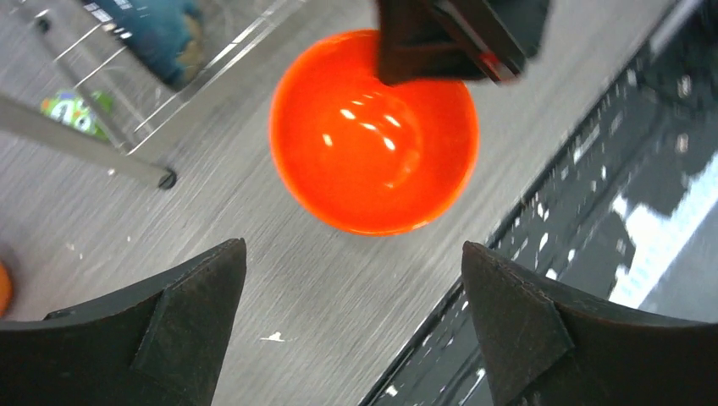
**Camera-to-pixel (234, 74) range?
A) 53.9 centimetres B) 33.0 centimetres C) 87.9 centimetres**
B)

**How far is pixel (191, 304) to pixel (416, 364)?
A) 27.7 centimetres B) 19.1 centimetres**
A)

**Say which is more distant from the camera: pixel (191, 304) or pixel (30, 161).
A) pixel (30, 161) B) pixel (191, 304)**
A)

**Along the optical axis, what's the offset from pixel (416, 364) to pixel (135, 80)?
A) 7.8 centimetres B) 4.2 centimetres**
A)

